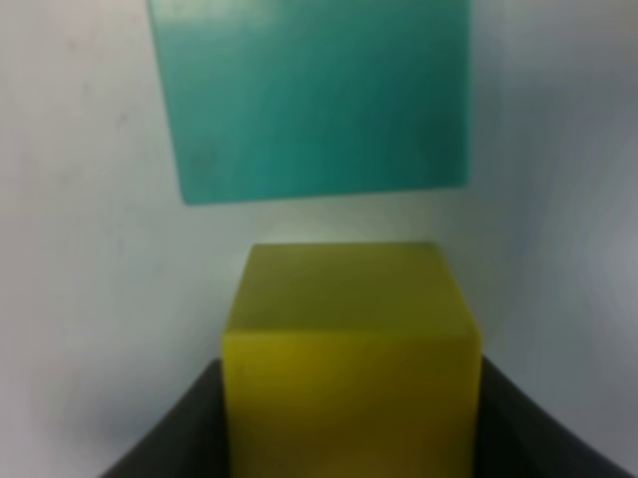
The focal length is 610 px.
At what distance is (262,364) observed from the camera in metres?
0.106

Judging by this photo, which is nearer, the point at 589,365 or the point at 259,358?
the point at 259,358

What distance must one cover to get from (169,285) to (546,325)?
82 mm

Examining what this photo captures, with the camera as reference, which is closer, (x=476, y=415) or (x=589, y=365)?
(x=476, y=415)

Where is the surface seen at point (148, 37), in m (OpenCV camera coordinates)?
(-0.031, -0.036, 0.110)

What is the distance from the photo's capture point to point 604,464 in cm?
9.5

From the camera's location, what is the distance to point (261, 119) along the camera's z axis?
11.7 centimetres

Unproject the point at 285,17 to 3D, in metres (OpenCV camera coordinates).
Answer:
(-0.006, -0.040, 0.111)

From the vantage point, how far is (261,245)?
128 millimetres

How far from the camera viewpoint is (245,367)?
0.106 metres

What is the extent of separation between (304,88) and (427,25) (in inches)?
0.99

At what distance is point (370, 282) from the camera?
11.7 centimetres

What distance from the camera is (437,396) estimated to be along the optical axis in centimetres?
10.7

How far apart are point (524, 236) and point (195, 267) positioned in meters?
0.069

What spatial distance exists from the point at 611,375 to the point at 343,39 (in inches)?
3.78

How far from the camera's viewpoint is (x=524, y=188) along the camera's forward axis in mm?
123

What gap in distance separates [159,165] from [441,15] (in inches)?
2.35

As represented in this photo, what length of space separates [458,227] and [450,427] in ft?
0.135

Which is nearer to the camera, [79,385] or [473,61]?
[473,61]

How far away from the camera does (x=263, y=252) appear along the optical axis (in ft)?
0.415

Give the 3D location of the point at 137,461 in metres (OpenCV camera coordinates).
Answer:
(-0.028, 0.034, 0.094)
